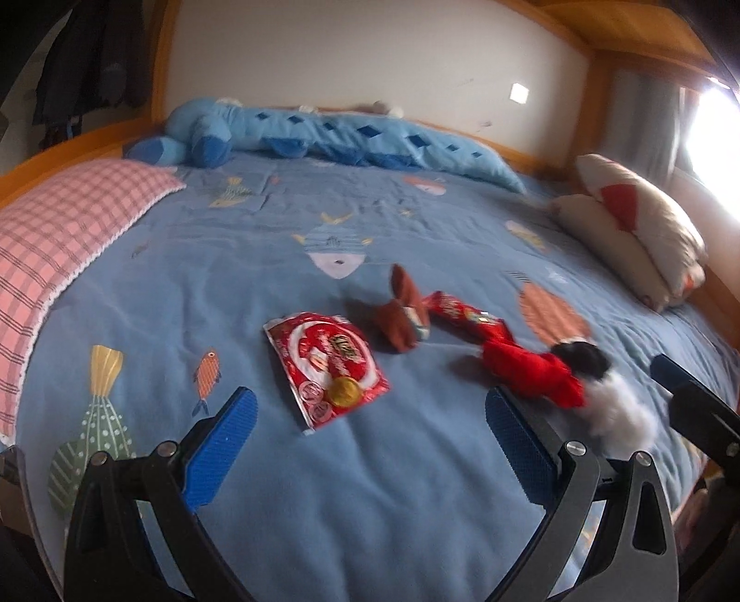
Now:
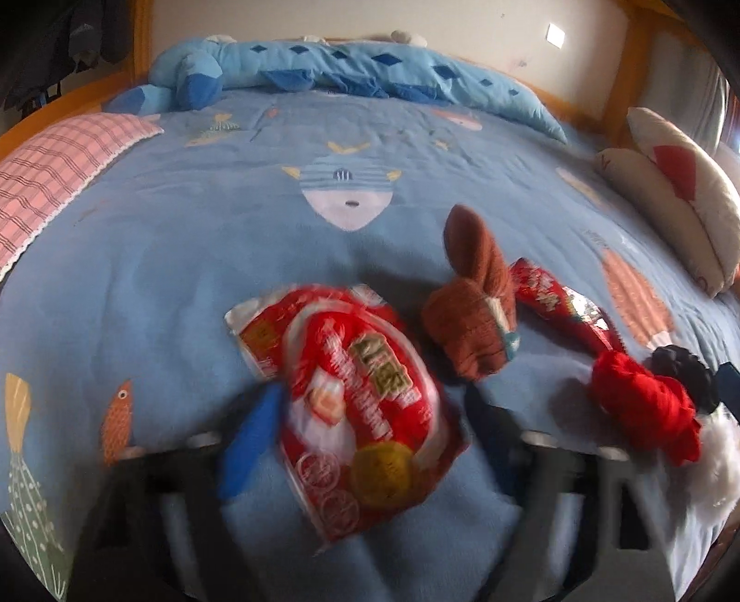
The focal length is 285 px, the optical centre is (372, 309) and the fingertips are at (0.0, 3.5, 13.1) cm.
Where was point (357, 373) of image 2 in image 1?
[334, 350]
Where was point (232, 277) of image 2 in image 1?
[272, 300]
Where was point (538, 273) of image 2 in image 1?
[447, 298]
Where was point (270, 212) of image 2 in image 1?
[290, 264]
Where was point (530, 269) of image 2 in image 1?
[442, 296]
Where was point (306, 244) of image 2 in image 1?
[314, 284]
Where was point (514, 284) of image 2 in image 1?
[428, 304]
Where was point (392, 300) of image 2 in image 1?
[362, 314]
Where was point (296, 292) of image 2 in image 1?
[303, 314]
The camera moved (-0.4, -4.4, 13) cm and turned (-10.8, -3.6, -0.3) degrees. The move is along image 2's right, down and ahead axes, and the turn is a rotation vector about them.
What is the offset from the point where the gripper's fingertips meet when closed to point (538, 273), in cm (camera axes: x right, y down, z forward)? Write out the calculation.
Match in image 1: (447, 298)
Lens distortion: too large to triangulate
Estimated depth ~ 15.7 cm
Right of the camera ~ 10.5 cm
Down from the camera ~ -2.3 cm
Offset = (right, down, depth) - fingertips = (10.5, -2.3, 15.7) - (0.0, 3.5, 13.1) = (10.5, -5.8, 2.6) cm
Between the fingers? no
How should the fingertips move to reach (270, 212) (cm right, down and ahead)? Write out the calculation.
Match in image 1: (290, 264)
Lens distortion: too large to triangulate
Estimated depth ~ 20.0 cm
Right of the camera ~ -7.8 cm
Down from the camera ~ -7.4 cm
Offset = (right, down, depth) - fingertips = (-7.8, -7.4, 20.0) - (0.0, 3.5, 13.1) = (-7.8, -10.9, 6.9) cm
Between the fingers? no
